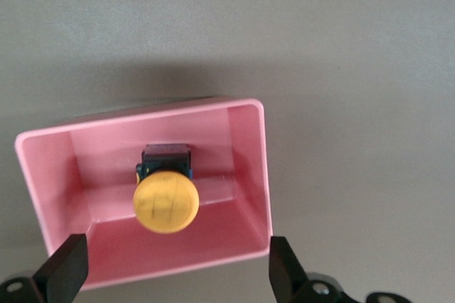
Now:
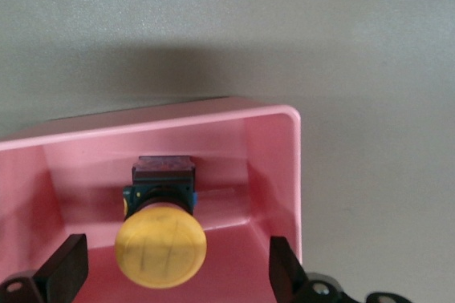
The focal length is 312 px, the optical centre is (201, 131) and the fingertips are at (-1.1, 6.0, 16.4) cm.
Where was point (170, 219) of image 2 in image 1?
[172, 179]
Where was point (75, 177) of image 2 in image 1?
[96, 163]
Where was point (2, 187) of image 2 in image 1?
[48, 166]
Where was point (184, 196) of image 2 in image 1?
[182, 170]
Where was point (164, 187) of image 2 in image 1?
[167, 163]
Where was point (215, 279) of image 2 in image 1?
[209, 236]
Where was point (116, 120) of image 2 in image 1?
[128, 113]
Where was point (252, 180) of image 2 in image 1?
[236, 163]
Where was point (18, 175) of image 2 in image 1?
[56, 157]
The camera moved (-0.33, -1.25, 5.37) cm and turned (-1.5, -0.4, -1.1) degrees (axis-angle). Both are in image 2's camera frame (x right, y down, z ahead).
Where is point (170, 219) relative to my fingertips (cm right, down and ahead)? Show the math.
Match in image 1: (172, 179)
Lens distortion: small
Corrected for the turn = (172, 179) rotated by (1.5, 0.4, 1.1) degrees = (173, 170)
Disparity in y = 170 − 219 = -49 px
Pixels from centre = 170 − 131 = 39 px
Depth = (focal length × move down − pixels from centre × move ahead) / disparity = (312 × (-1.25) − 39 × 5.37) / (-49) = (-390 − 209.43) / (-49) = -599.43 / (-49) = 12.2 cm
Right of the camera = (x − centre x) × depth / focal length = (170 − 201) × 12.2 / 312 = -1.2 cm
Down from the camera = (y − centre y) × depth / focal length = (219 − 131) × 12.2 / 312 = 3.4 cm
From the fingertips = (right, down, depth) − fingertips = (-1.2, 3.4, 12.2) − (-1.1, 6.0, 16.4) = (-0.1, -2.6, -4.2) cm
Between the fingers? no
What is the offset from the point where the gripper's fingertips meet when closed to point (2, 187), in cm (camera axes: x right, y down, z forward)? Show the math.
Match in image 1: (48, 166)
Lens distortion: small
Corrected for the turn = (48, 166) rotated by (1.5, 0.4, 1.1) degrees = (51, 155)
Disparity in x = 51 − 2 = 49 px
Pixels from centre = 51 − 201 = -150 px
Depth = (focal length × move right − pixels from centre × move ahead) / disparity = (312 × (-0.33) − (-150) × 5.37) / 49 = (-102.96 − (-805.5)) / 49 = 702.54 / 49 = 14.3 cm
Right of the camera = (x − centre x) × depth / focal length = (2 − 201) × 14.3 / 312 = -9.1 cm
Down from the camera = (y − centre y) × depth / focal length = (187 − 131) × 14.3 / 312 = 2.6 cm
From the fingertips = (right, down, depth) − fingertips = (-9.1, 2.6, 14.3) − (-1.1, 6.0, 16.4) = (-8.0, -3.4, -2.1) cm
Between the fingers? no
